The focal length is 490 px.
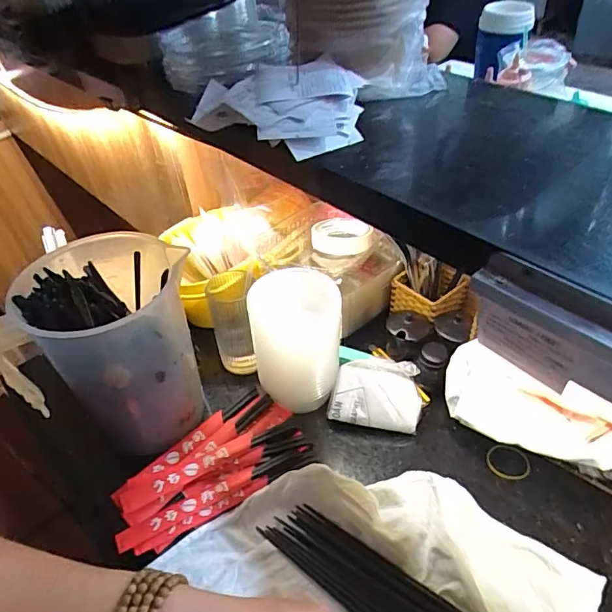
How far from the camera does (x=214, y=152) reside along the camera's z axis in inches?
29.71

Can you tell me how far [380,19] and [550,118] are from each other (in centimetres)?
27.2

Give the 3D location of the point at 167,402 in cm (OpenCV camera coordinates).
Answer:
(-16.3, 11.3, 57.5)

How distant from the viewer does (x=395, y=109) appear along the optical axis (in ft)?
1.926

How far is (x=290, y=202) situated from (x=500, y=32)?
541 millimetres

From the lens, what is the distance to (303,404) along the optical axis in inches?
24.70

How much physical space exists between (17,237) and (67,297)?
1886 millimetres

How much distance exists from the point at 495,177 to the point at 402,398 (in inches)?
13.40

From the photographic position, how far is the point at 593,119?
0.627m

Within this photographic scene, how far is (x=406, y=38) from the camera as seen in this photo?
538 mm

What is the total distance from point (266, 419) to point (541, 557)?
346 mm

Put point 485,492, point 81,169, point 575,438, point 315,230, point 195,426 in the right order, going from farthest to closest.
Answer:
point 81,169 → point 315,230 → point 195,426 → point 485,492 → point 575,438

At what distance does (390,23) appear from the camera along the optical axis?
51.6cm

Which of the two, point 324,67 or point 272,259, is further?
point 272,259

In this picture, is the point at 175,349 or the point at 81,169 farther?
the point at 81,169

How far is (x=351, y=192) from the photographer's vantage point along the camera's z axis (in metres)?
0.440

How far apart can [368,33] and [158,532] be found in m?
0.585

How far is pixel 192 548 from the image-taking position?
0.538 m

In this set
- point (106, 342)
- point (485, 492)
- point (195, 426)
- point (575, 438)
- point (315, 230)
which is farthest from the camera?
point (315, 230)

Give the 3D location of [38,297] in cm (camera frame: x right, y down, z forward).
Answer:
(-28.7, -0.9, 52.3)

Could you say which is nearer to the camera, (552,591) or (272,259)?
(552,591)

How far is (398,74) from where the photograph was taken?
56.7 cm

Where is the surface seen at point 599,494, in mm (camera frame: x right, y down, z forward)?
(340, 218, 565)
